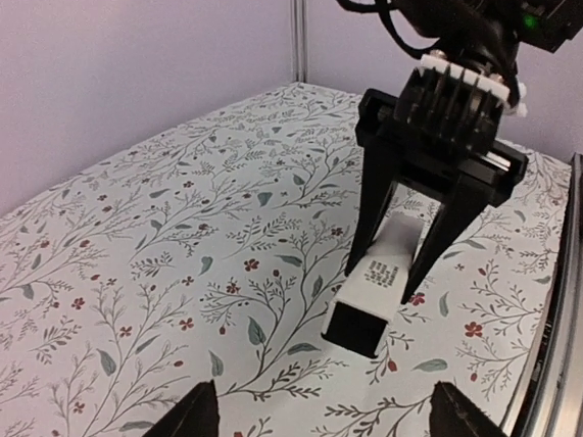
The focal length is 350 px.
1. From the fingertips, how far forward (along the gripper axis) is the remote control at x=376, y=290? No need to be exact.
approximately 74 mm
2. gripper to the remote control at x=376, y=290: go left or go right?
right
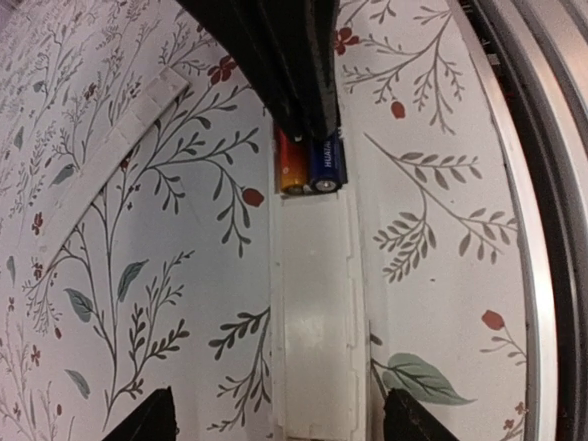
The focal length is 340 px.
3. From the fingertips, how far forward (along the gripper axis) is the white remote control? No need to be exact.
approximately 12 mm
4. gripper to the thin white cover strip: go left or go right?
left
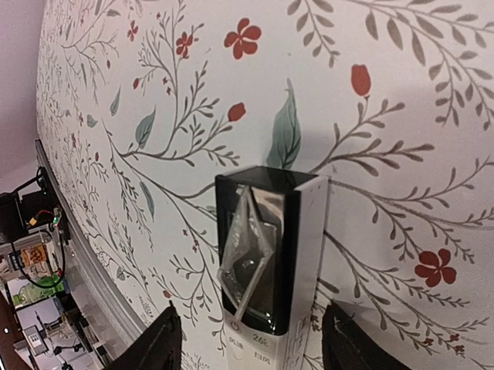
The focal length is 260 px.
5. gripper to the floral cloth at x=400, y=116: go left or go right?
right
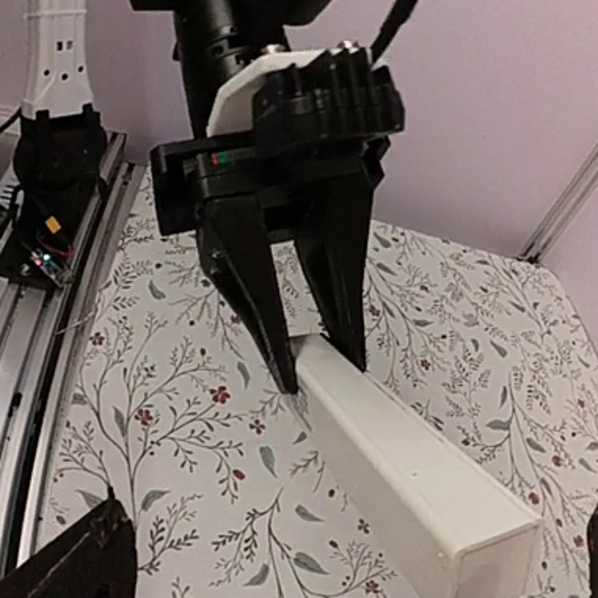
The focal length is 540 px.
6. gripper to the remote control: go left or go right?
right
